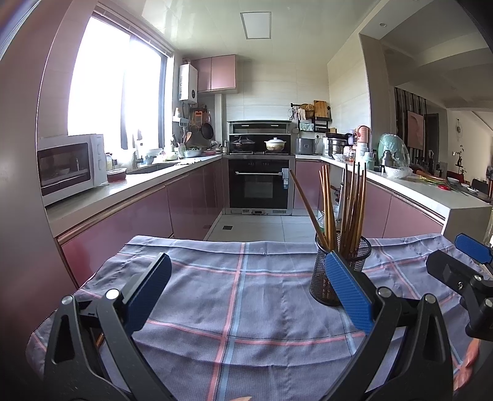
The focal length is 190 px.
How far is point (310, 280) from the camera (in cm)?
31.4
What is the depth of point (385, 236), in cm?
85.8
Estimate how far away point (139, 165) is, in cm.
145.2
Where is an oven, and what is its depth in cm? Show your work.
Position in the image: (259, 185)
Edges: (259, 214), (261, 155)
Span in the image = √((261 − 259)² + (214 − 155)²) = 59 px
Real span ≈ 79.0 cm
Depth = focal length × real span / span in the image = 190 × 79.0 / 59 = 254.4 cm
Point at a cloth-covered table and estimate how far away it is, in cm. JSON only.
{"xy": [240, 308], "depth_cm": 25.8}
